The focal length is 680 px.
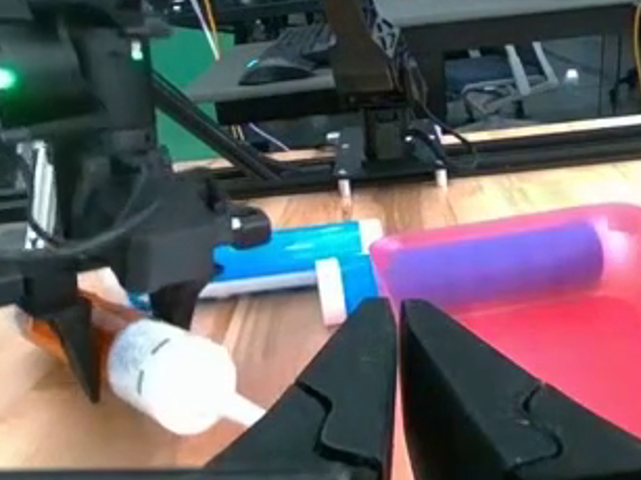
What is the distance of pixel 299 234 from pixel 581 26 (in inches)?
27.00

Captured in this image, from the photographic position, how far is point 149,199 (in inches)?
13.24

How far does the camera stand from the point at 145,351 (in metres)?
0.362

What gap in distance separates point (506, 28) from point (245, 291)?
0.667m

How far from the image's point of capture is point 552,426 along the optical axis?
6.6 centimetres

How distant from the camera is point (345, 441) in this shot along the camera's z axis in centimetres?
6.3

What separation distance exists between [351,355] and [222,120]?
1.020m

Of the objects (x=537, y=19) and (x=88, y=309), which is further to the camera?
(x=537, y=19)

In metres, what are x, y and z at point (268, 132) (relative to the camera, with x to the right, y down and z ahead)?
(-0.082, -0.172, 1.070)

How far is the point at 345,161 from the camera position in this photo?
0.780 meters

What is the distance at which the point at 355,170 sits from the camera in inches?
29.74

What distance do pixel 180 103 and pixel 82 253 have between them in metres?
0.492

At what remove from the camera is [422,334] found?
90 millimetres

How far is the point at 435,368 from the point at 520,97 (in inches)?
127.09

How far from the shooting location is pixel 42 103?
30.7cm

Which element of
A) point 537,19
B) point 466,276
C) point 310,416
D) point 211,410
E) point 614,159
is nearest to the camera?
point 310,416

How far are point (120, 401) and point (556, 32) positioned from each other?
83.3 centimetres

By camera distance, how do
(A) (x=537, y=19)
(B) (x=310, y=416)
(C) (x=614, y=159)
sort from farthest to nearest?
1. (A) (x=537, y=19)
2. (C) (x=614, y=159)
3. (B) (x=310, y=416)

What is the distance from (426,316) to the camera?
97 millimetres

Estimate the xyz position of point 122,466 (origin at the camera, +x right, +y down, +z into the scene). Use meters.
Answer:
(-0.107, 0.122, 0.373)

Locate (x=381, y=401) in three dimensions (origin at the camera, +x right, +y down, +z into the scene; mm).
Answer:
(6, 17, 71)

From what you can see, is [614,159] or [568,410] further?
[614,159]

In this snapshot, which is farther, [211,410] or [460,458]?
[211,410]
